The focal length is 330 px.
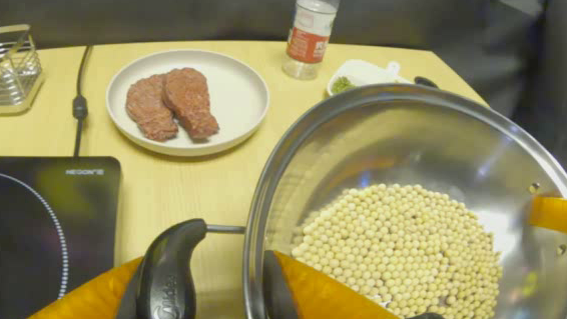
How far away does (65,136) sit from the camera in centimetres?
32.8

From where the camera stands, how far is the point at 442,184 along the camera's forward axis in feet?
0.916

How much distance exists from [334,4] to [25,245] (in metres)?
0.492

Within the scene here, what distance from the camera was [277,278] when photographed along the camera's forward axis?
0.414 ft

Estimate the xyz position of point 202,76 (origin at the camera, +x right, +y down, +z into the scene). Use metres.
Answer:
(-0.115, -0.137, 0.440)

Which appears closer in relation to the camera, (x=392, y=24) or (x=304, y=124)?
(x=304, y=124)

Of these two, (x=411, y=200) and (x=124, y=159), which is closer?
(x=411, y=200)

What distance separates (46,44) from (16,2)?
0.114m

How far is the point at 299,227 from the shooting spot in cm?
22.7

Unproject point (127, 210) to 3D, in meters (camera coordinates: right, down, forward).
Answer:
(-0.152, 0.063, 0.290)

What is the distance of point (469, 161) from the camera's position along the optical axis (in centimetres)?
26.8

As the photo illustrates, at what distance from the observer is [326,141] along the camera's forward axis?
0.703 ft

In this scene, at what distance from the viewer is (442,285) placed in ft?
0.730

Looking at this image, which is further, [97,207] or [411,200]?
[411,200]

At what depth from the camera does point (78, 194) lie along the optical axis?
230 millimetres

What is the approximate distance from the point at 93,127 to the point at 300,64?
0.323m

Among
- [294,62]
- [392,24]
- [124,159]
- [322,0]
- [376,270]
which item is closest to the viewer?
[376,270]

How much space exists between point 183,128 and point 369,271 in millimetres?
285

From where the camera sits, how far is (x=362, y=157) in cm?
25.4

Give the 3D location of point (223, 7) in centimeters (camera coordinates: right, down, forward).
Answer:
(-9.5, -30.7, 50.4)

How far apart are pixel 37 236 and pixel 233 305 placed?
0.177m

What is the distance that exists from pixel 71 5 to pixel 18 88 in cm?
21.2

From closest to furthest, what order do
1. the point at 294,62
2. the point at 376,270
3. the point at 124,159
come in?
the point at 376,270 → the point at 124,159 → the point at 294,62
